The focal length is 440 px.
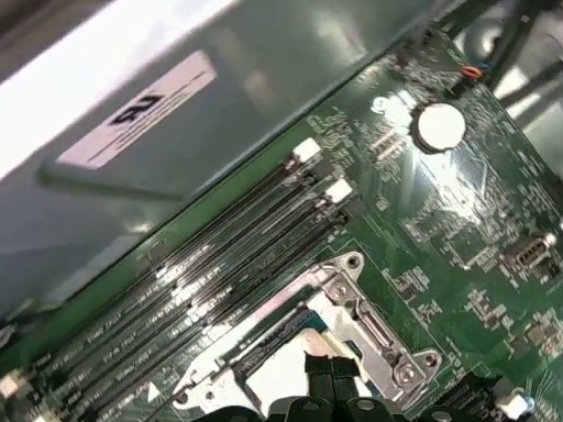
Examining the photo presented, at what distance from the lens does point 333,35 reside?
122 mm

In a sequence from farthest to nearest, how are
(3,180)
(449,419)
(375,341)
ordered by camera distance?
(375,341) → (449,419) → (3,180)

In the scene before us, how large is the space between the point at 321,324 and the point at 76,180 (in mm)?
126

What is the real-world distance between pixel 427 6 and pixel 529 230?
10.8 centimetres

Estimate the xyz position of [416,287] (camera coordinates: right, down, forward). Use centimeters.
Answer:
(6.0, 3.4, 19.1)

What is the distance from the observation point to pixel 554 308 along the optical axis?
0.626ft

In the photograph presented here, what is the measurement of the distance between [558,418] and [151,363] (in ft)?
0.605

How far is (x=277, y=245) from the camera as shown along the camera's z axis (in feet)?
0.619

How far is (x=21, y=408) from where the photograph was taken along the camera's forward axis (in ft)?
0.570

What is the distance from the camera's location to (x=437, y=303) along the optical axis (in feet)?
0.626

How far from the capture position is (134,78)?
0.221 feet

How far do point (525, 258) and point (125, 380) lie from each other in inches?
7.11

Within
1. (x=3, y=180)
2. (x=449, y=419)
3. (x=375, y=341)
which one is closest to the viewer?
(x=3, y=180)

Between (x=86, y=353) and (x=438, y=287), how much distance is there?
0.155 metres

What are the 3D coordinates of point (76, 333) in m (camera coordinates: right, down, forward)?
(-0.087, 0.052, 0.190)

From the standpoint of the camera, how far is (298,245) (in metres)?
0.189

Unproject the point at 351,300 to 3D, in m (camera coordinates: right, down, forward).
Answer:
(0.030, 0.038, 0.185)

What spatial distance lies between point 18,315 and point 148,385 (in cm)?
6.0

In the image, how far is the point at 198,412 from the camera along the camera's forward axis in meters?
0.190

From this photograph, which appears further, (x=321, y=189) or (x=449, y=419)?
(x=321, y=189)

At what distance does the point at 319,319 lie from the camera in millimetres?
186

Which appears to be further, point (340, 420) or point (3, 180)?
point (340, 420)

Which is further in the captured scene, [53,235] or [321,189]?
[321,189]
